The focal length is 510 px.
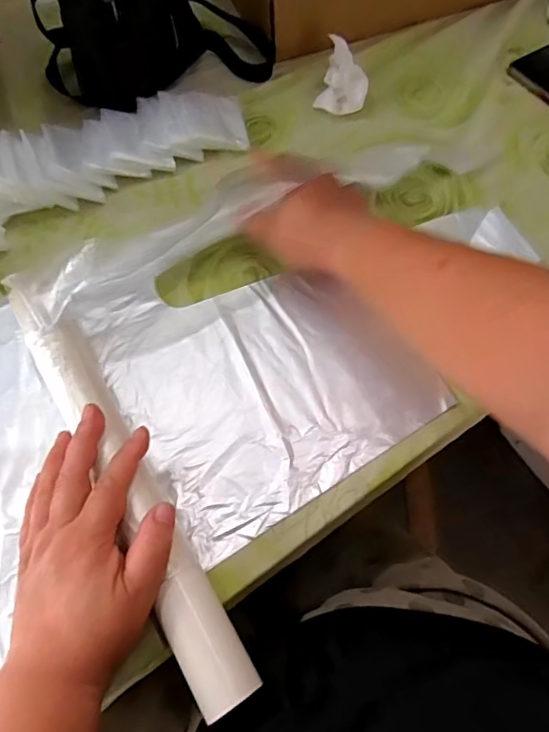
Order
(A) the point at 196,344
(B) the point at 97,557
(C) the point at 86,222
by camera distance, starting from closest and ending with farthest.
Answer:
(B) the point at 97,557 → (A) the point at 196,344 → (C) the point at 86,222

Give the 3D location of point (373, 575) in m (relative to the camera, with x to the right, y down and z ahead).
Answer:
(0.092, 0.194, 0.468)

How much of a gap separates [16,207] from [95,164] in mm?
88

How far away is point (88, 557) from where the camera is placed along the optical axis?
0.313 meters

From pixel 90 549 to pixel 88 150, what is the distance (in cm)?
40.0

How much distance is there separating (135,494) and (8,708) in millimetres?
136

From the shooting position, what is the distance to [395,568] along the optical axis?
0.466m

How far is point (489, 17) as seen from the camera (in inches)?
25.36

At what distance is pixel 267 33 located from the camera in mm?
587

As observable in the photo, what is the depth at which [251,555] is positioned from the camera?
37.4 cm

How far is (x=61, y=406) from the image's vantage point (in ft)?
1.294

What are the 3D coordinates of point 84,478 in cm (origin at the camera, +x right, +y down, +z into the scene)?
(-13.1, 7.7, 34.6)

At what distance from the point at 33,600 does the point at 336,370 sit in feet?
0.906

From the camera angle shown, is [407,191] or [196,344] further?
[407,191]

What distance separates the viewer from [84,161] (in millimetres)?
507

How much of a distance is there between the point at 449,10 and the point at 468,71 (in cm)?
12.1

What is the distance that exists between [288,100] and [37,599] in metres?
0.542

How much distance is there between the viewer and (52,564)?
31.4 centimetres

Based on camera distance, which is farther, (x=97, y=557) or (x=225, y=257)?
(x=225, y=257)

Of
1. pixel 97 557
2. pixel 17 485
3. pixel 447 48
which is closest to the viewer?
pixel 97 557

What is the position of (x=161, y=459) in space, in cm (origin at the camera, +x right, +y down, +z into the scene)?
(-9.1, 7.5, 40.7)

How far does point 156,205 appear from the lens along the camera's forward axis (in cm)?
52.5

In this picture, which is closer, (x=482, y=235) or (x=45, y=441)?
(x=45, y=441)
